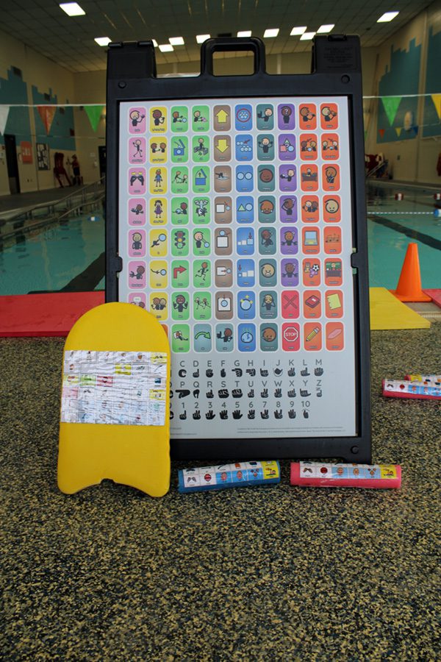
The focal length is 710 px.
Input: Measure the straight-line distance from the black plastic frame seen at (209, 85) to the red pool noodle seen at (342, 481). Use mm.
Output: Roughly 1056 mm in a straight line.
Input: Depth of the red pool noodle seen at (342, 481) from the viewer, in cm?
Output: Maybe 173.5 cm.
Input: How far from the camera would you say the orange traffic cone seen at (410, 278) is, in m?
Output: Estimated at 3.918 m.
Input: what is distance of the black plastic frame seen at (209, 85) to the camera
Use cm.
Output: Somewhere near 181.1 cm.
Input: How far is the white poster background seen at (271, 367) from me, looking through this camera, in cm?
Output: Estimated at 181.6 cm.
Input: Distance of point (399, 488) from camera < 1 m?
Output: No
